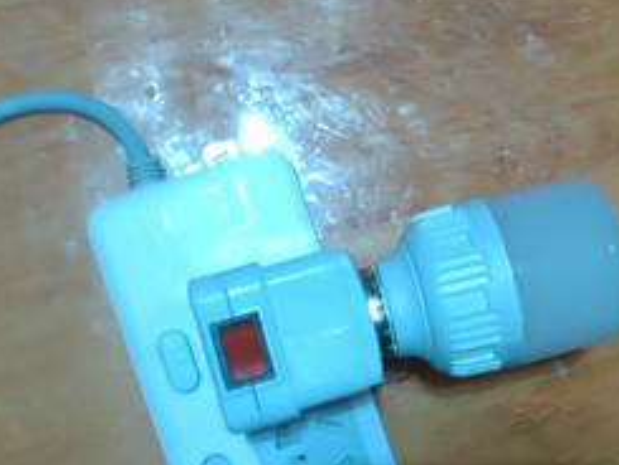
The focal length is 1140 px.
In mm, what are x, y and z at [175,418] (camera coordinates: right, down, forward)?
(-43, 59, 362)

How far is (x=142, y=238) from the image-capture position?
36.2cm

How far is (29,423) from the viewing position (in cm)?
39.1

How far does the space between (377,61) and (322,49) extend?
0.02 metres

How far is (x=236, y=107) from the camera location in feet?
1.31

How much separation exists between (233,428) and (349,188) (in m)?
0.12

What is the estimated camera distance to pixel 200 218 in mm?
363

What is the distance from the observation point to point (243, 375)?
30.1 centimetres

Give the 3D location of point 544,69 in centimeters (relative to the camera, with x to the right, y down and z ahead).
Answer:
(8.1, -5.6, 40.3)

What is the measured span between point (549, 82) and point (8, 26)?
18.8cm

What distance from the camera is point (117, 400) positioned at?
39.2 centimetres

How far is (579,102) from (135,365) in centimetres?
17.7

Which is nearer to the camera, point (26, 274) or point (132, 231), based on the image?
point (132, 231)

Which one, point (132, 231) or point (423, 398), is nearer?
point (132, 231)

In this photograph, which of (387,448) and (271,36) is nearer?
(387,448)

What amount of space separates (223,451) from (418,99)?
13.9 cm

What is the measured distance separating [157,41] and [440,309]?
15.7 cm

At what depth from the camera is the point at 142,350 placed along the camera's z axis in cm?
36.3

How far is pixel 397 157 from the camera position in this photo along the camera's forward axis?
0.40 m

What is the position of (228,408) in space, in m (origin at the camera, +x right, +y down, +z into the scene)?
(-0.022, 0.047, 0.302)

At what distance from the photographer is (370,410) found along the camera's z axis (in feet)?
1.20
